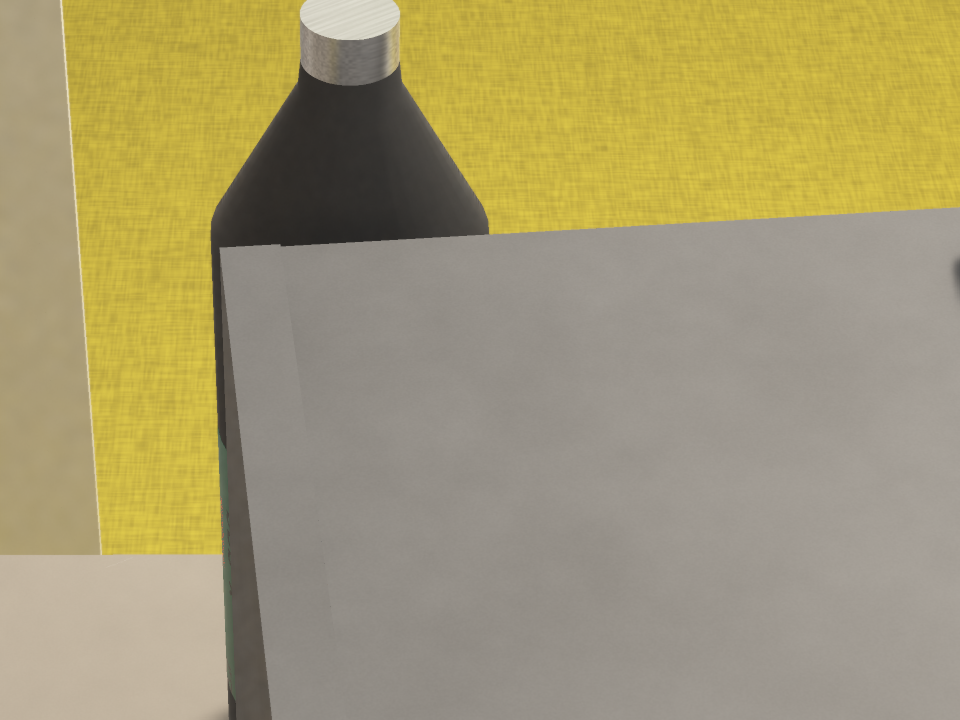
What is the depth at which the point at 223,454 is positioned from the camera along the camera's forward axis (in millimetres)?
950

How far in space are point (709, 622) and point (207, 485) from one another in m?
1.801

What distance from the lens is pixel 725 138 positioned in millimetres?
2952

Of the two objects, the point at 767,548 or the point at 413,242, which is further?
the point at 413,242

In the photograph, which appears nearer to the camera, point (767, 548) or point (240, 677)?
point (767, 548)

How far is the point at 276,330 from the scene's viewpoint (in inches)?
32.19

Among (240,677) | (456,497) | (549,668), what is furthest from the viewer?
(240,677)

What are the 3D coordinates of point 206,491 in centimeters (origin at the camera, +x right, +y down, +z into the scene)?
(-23.7, 11.4, 249.9)

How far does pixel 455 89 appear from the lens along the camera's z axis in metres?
3.011

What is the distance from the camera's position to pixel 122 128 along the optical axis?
9.636 ft

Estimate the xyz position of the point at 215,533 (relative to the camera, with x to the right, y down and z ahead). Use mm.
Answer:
(-225, 148, 2457)

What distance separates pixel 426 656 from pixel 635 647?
5.2 cm

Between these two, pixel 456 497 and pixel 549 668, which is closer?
pixel 549 668

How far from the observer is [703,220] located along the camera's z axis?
2838mm

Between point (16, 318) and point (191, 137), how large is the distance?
1.017 m

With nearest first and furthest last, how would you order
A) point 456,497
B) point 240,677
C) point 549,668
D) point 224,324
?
point 549,668 < point 456,497 < point 224,324 < point 240,677

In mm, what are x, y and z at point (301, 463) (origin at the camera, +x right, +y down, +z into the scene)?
(-48, 28, 772)

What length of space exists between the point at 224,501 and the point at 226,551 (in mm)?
22

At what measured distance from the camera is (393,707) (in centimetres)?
70.2

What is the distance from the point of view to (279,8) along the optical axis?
3128 mm

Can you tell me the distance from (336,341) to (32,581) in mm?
345

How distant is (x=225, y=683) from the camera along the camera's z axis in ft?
3.540

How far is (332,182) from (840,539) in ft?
0.679
